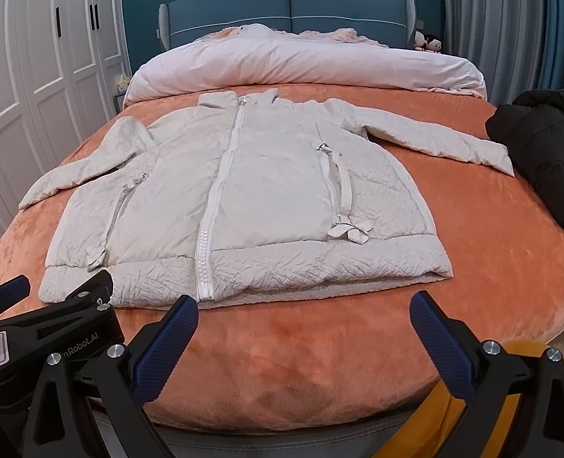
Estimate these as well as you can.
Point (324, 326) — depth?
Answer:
Looks like 21.9 cm.
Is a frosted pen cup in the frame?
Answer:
No
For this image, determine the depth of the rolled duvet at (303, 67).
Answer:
85.5 cm.
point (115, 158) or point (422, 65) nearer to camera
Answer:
Point (115, 158), I think.
